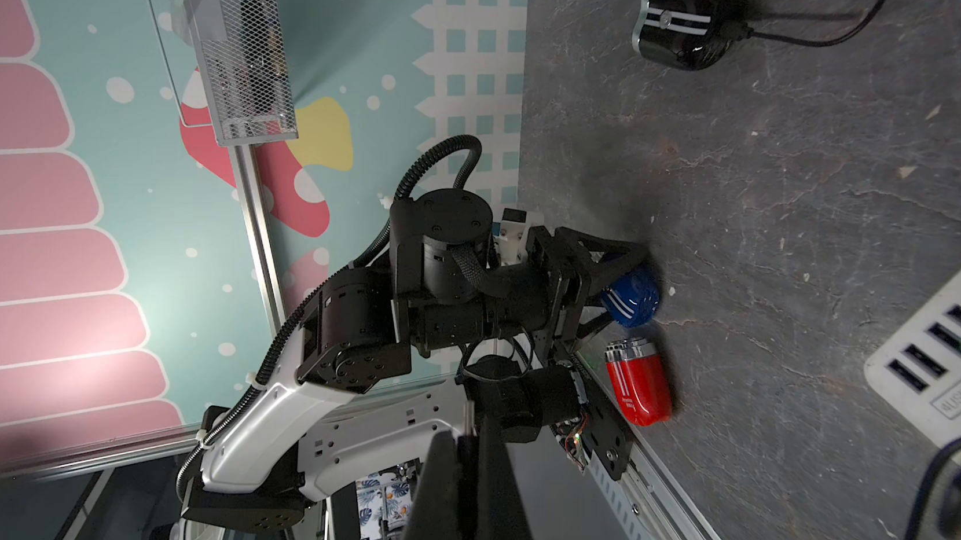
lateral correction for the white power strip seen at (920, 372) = right
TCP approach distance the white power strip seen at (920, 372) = 5.9 cm
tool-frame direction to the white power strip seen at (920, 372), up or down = down
